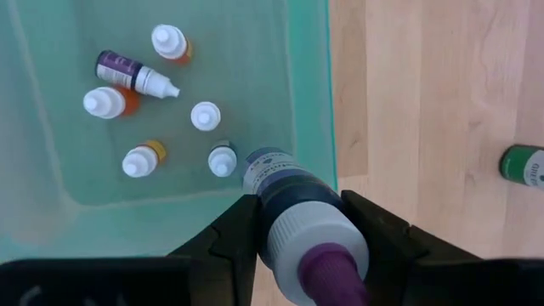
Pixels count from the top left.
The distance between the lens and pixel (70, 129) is 17.8 cm.
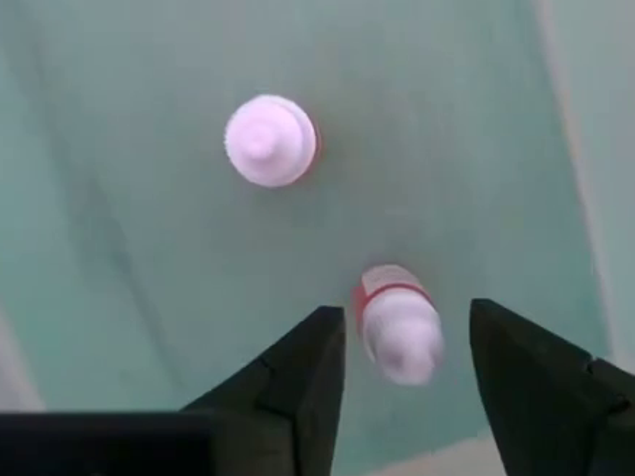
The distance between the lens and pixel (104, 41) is 11.7 cm.
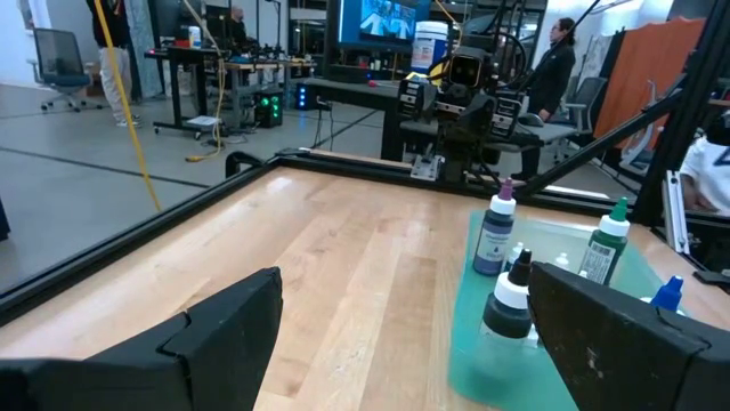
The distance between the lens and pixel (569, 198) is 80.3 cm.
